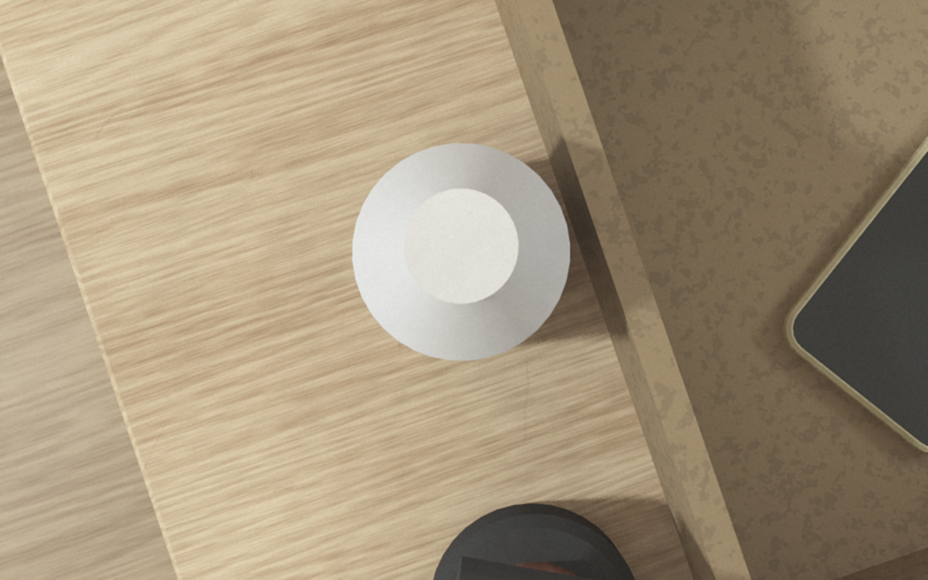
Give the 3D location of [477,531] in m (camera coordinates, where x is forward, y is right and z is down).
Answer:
(0.498, 0.004, 0.080)

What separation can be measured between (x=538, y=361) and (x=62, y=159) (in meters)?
0.183

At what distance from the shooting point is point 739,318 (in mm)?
526

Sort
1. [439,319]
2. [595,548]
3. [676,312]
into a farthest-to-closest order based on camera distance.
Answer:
[676,312]
[595,548]
[439,319]

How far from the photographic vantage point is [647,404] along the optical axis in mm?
481

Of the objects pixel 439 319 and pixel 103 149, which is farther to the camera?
pixel 103 149

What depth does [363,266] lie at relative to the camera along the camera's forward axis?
0.429 meters

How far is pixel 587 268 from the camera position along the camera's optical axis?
52.6cm

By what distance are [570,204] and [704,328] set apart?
6.7cm

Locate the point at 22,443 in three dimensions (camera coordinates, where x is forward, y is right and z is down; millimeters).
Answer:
(1134, -334, 116)

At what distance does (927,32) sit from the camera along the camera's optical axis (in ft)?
1.730

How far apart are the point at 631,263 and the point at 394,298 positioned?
0.079 m

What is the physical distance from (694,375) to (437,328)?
13.9cm

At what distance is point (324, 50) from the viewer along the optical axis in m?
0.530

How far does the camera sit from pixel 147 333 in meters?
0.529

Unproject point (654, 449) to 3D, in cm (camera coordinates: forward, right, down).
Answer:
(50.8, 6.5, 5.4)

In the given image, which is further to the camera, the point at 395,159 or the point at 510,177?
the point at 395,159

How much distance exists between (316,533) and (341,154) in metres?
0.134

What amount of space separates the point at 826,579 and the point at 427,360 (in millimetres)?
160

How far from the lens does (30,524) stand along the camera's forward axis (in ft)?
3.718

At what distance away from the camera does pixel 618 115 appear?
1.729 feet

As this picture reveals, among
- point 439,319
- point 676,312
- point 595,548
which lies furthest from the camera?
point 676,312
